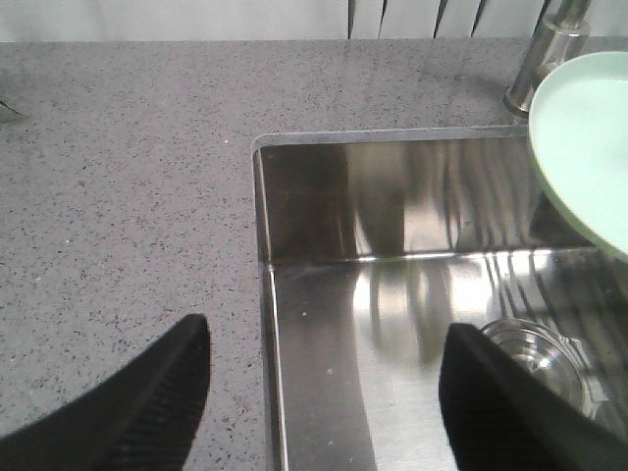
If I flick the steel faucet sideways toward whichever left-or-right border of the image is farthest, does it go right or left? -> left
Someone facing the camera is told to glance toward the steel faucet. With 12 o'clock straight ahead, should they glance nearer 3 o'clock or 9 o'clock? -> 9 o'clock
